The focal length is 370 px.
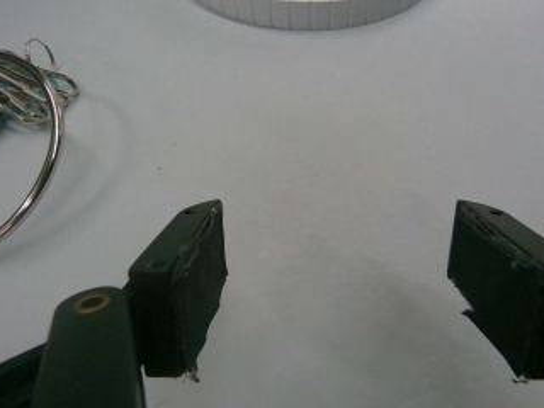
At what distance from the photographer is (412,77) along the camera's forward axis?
6.79 inches

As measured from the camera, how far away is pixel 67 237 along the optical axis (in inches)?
5.55

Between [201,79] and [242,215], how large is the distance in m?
0.079

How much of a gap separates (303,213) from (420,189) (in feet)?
0.155

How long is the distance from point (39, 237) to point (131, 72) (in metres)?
0.090

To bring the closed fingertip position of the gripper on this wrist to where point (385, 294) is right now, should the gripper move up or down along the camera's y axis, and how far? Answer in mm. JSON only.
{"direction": "down", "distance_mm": 24}

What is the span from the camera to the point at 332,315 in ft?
0.389

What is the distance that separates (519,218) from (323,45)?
0.124 m

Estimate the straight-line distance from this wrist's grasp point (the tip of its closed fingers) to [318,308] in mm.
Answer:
29

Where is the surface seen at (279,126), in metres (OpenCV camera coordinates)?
(0.004, -0.034, 0.162)

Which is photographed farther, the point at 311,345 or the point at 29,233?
the point at 29,233

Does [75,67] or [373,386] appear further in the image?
[75,67]

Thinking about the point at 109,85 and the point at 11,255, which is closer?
the point at 11,255

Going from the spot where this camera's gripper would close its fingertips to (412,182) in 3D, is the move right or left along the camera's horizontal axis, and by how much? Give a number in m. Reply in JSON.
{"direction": "right", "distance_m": 0.037}

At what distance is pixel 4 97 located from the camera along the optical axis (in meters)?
0.165

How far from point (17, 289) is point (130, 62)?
11.6cm

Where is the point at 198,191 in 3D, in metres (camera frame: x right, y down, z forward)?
(-0.028, -0.005, 0.147)

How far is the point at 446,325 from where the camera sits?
11.4cm

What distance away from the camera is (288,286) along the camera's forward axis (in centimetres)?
12.5

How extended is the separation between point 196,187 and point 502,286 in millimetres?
111

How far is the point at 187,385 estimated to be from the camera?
0.367 feet

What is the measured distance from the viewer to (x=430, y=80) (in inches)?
6.73

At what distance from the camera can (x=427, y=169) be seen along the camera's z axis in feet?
0.476

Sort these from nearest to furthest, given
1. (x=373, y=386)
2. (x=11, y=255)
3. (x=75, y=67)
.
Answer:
(x=373, y=386) → (x=11, y=255) → (x=75, y=67)

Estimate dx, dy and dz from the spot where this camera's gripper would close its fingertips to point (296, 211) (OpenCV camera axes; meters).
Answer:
(-0.010, -0.004, 0.028)

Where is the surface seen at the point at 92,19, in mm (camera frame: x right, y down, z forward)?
(-97, -101, 210)

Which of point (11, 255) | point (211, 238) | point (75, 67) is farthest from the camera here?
point (75, 67)
